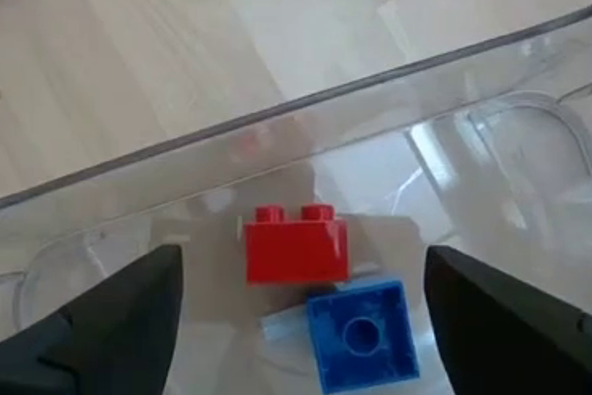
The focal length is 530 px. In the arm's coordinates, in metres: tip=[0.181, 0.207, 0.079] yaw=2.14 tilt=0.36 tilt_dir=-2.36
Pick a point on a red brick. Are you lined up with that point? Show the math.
Red brick: pixel (297, 244)
Spot straight below the gripper: (302, 231)
Offset right in the image ≈ -0.002 m
Offset up in the image ≈ -0.005 m
Image right, in the arm's axes = (cos(yaw), sin(yaw)) = (cos(2.14), sin(2.14)) = (-0.539, 0.842)
Image up, in the arm's axes = (-sin(yaw), cos(yaw)) = (-0.842, -0.539)
Move = offset right × image right + offset up × image up = -0.002 × (-0.539, 0.842) + (-0.005) × (-0.842, -0.539) = (0.005, 0.001) m
New position = tip + move = (0.181, 0.207) + (0.005, 0.001) = (0.186, 0.208) m
Length of the move = √(0.005² + 0.001²) = 0.005 m
Lined up (within 0.02 m)? 0.005 < 0.02, so yes
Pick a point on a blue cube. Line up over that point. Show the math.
Blue cube: pixel (362, 336)
Spot straight below the gripper: (302, 231)
Offset right in the image ≈ 0.020 m
Offset up in the image ≈ -0.035 m
Image right, in the arm's axes = (cos(yaw), sin(yaw)) = (cos(2.14), sin(2.14)) = (-0.539, 0.842)
Image up, in the arm's axes = (-sin(yaw), cos(yaw)) = (-0.842, -0.539)
Move = offset right × image right + offset up × image up = 0.020 × (-0.539, 0.842) + (-0.035) × (-0.842, -0.539) = (0.019, 0.036) m
New position = tip + move = (0.181, 0.207) + (0.019, 0.036) = (0.200, 0.243) m
Length of the move = √(0.019² + 0.036²) = 0.041 m
Lined up already (within 0.02 m)? 0.041 ≥ 0.02, so no
